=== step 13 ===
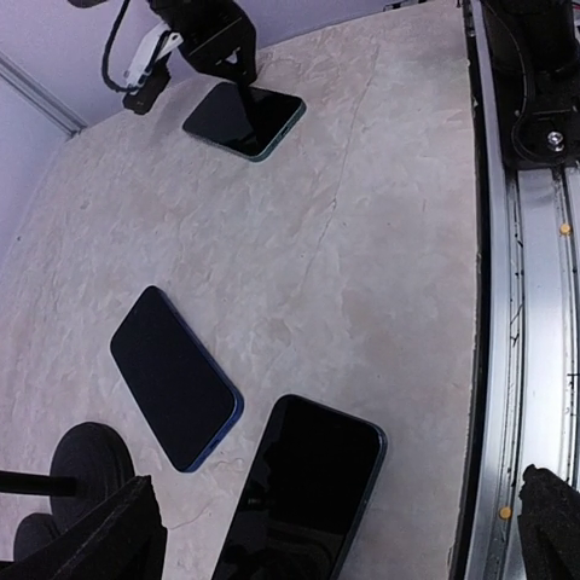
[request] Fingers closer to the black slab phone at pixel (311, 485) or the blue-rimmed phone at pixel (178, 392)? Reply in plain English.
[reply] Of the two candidates, the blue-rimmed phone at pixel (178, 392) and the black slab phone at pixel (311, 485), the one nearest the TCP is the black slab phone.
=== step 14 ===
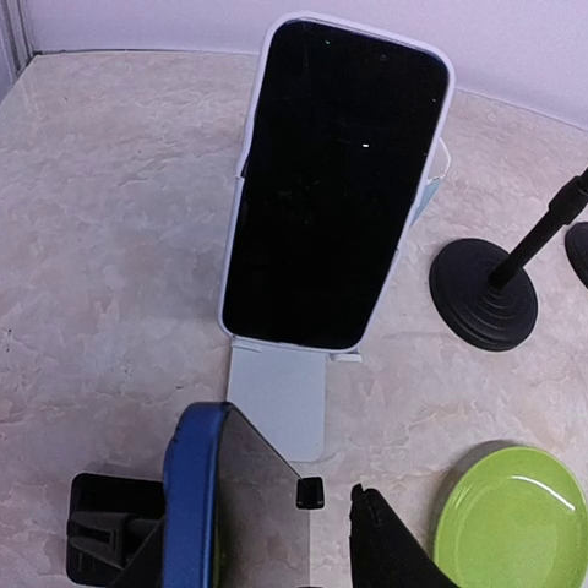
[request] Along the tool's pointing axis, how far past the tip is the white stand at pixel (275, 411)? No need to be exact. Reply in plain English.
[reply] In the pointing direction, the distance still to close between the jaws and the white stand at pixel (275, 411) is 156 mm.
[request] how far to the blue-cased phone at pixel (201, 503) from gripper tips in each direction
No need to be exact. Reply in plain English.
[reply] The TCP reaches the blue-cased phone at pixel (201, 503) after a tool-frame translation of 12 mm to the left, 33 mm up and 23 mm back.
